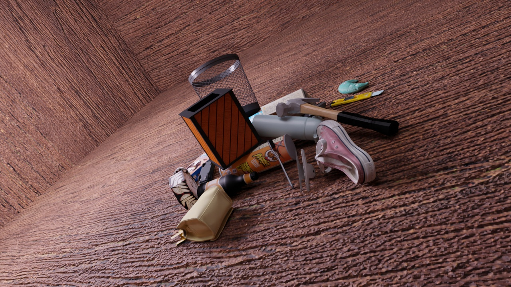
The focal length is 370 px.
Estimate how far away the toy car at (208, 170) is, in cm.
120.5
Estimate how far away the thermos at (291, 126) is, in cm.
104.8
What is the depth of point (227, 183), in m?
0.983
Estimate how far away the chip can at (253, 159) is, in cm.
103.5
